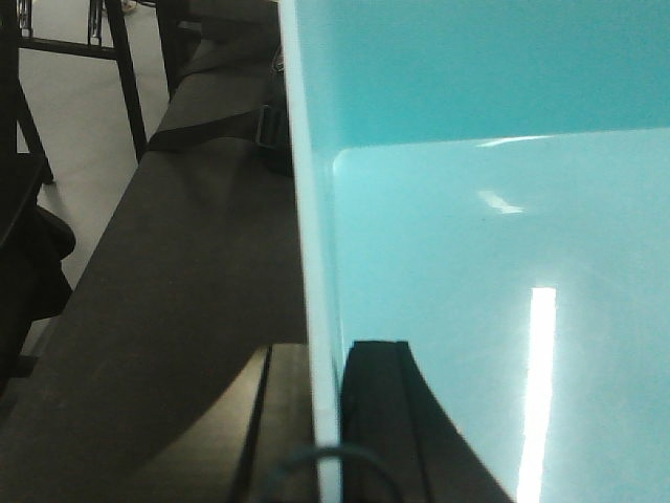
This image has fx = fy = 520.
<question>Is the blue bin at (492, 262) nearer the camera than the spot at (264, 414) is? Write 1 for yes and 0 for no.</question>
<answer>0</answer>
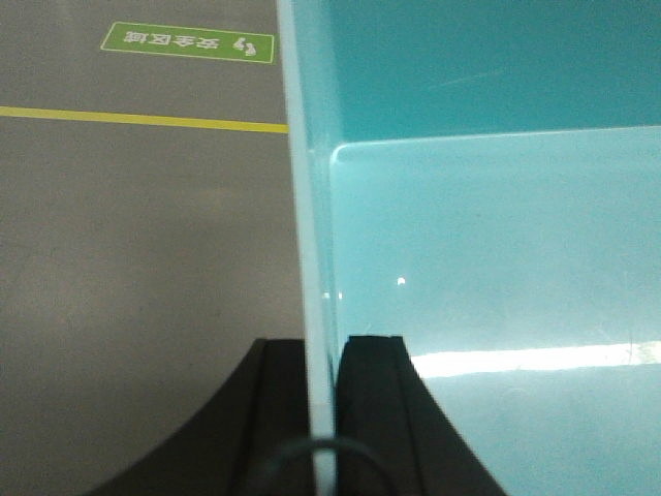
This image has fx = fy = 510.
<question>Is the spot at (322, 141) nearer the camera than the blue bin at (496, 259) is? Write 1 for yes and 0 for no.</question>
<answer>1</answer>
